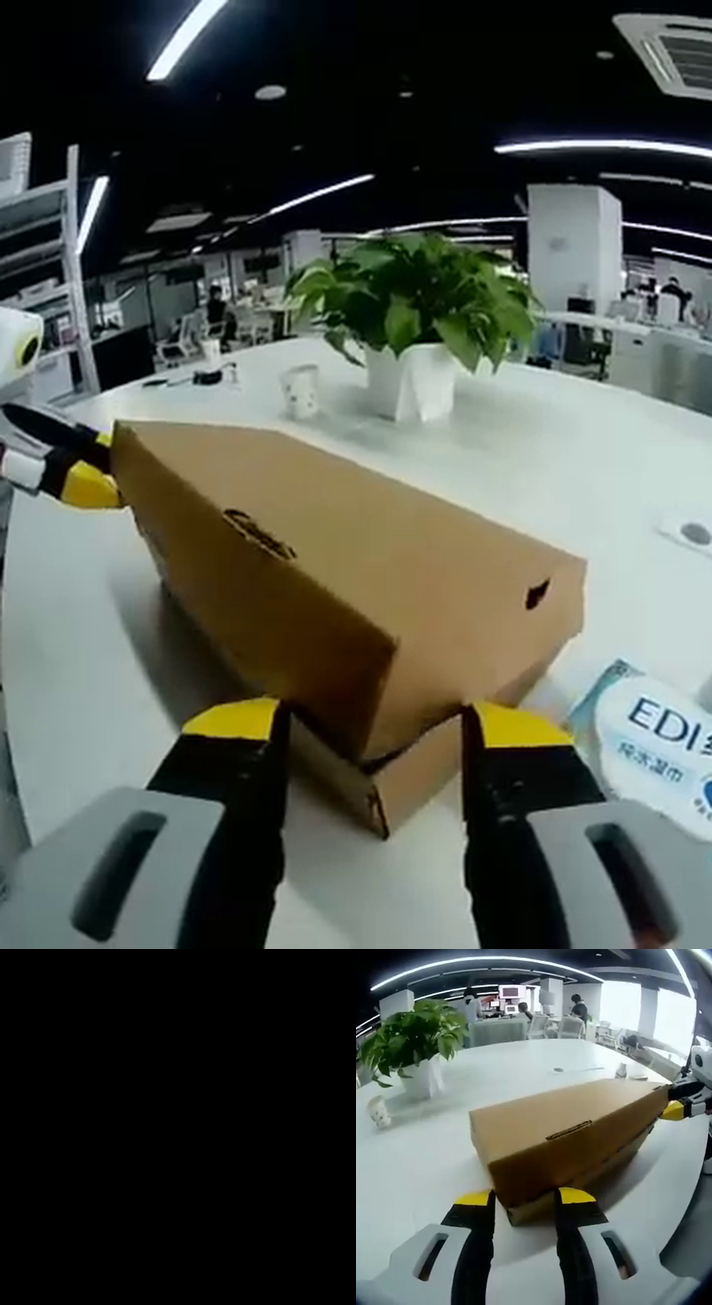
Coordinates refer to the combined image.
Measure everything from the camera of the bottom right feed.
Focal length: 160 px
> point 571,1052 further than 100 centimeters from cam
No
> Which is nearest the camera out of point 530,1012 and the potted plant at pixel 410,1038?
The potted plant at pixel 410,1038
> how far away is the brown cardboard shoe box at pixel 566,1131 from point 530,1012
296.7 centimeters
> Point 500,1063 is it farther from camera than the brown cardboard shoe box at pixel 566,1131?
Yes
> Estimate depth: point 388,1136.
27.6 centimeters
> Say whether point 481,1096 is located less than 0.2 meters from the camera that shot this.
No
